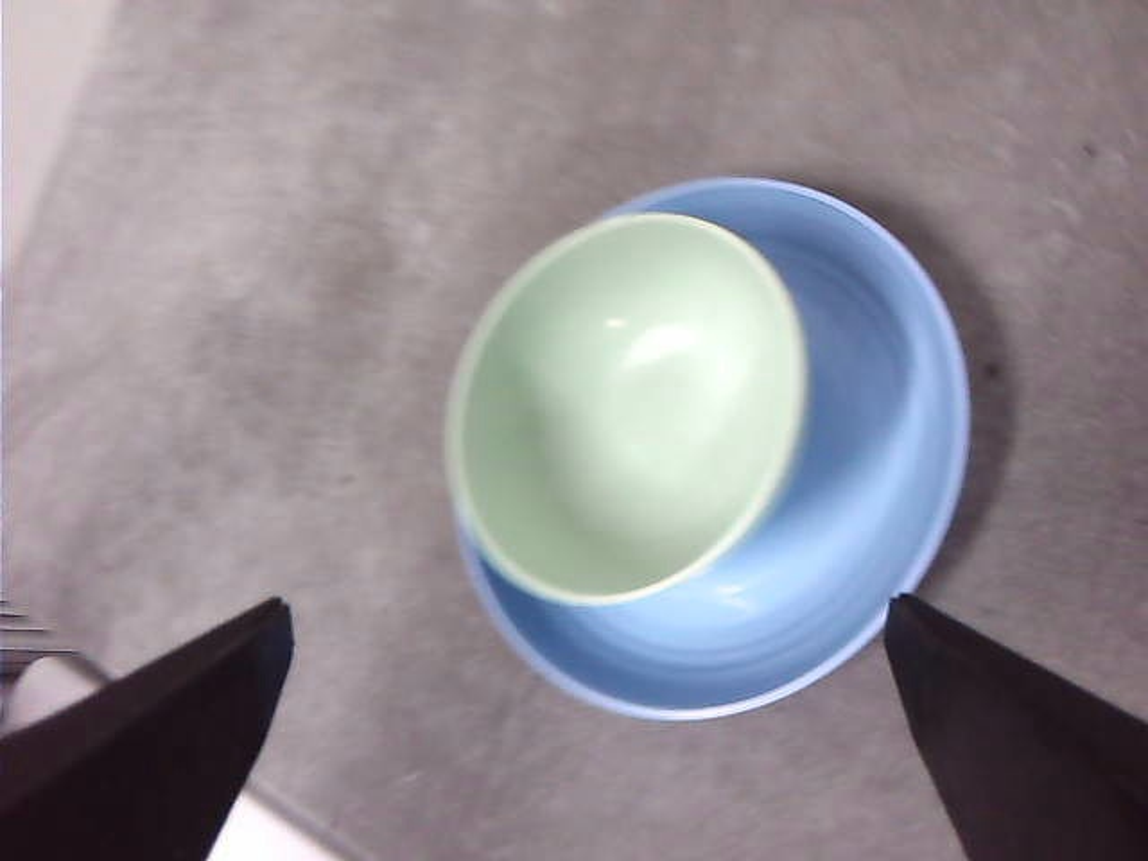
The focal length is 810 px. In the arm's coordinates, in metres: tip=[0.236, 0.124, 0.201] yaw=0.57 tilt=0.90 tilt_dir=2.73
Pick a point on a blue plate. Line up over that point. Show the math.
Blue plate: pixel (881, 449)
Where the gripper would land: (900, 675)
Offset right in the picture ~ 0.003 m
Offset up in the picture ~ 0.074 m
Picture right, in the arm's axes = (cos(yaw), sin(yaw)) = (cos(0.57), sin(0.57)) = (0.842, 0.540)
Picture up, in the arm's axes = (-sin(yaw), cos(yaw)) = (-0.540, 0.842)
Move = offset right * picture right + offset up * picture up = 0.003 * (0.842, 0.540) + 0.074 * (-0.540, 0.842) = (-0.037, 0.064) m
Goal = tip + move = (0.236, 0.124) + (-0.037, 0.064) = (0.199, 0.188) m
Length of the move = sqrt((-0.037)**2 + 0.064**2) = 0.074 m
Lined up already (within 0.02 m)? 0.074 >= 0.02, so no
